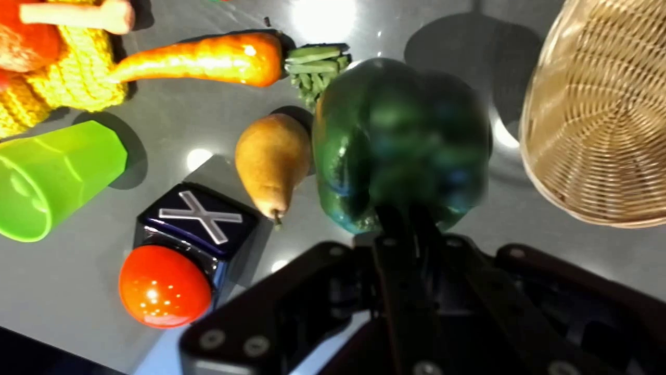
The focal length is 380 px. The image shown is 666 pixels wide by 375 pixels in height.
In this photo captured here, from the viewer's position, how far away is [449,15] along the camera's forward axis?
0.923 ft

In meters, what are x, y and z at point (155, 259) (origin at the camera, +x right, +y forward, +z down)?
(-0.158, 0.339, 0.064)

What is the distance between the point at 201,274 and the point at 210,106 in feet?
0.51

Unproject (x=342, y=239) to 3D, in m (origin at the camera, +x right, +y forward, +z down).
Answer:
(0.010, 0.401, 0.054)

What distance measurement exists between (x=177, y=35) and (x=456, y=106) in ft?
0.92

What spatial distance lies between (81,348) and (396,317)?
2.386 feet

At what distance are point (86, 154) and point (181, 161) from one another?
84 millimetres

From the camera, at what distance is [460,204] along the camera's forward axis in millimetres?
165

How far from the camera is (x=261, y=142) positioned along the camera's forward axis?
11.66 inches

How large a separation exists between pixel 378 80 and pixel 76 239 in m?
0.50

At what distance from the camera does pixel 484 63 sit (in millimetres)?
291

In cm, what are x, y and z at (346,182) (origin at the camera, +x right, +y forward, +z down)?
(0.5, 15.8, -0.2)

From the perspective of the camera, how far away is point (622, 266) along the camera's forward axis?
344 mm

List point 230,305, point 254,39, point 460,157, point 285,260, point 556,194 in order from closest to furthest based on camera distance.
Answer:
point 230,305 → point 460,157 → point 556,194 → point 254,39 → point 285,260

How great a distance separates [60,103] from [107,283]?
0.875ft

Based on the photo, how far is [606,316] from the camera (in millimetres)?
98

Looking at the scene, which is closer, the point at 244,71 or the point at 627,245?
the point at 244,71

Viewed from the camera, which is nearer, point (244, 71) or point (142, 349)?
point (244, 71)

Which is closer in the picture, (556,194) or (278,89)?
(556,194)

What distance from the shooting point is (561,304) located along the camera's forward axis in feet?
0.36

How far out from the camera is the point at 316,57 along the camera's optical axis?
0.30 m

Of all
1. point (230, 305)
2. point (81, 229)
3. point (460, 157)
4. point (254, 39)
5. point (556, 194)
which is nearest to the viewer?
point (230, 305)

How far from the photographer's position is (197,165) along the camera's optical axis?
0.40 m
